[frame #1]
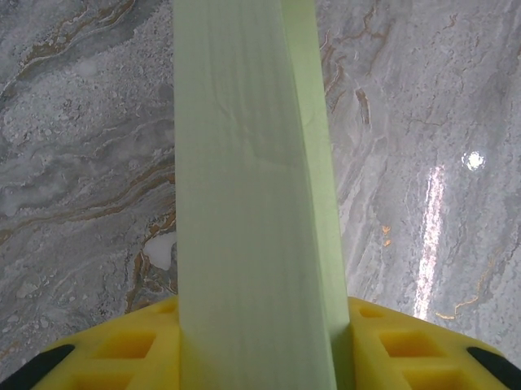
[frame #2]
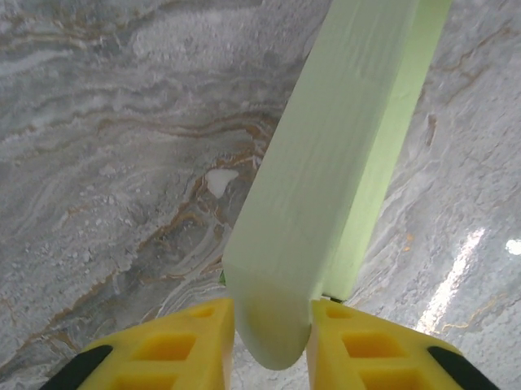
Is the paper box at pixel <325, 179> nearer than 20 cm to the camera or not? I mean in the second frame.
yes

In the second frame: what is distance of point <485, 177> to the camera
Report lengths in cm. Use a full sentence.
The distance between the lens and point <485, 177> is 21.2 cm.

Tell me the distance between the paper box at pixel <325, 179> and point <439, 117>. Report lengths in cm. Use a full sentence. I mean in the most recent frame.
The distance separating the paper box at pixel <325, 179> and point <439, 117> is roughly 17.3 cm.

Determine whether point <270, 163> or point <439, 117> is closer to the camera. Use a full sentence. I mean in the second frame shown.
Between point <270, 163> and point <439, 117>, the one more in the foreground is point <270, 163>.

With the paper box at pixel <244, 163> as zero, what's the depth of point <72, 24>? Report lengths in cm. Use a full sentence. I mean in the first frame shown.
The range offset of point <72, 24> beyond the paper box at pixel <244, 163> is 13.7 cm.

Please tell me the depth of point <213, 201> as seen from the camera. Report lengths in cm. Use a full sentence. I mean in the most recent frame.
The camera is separated from point <213, 201> by 20.9 cm.

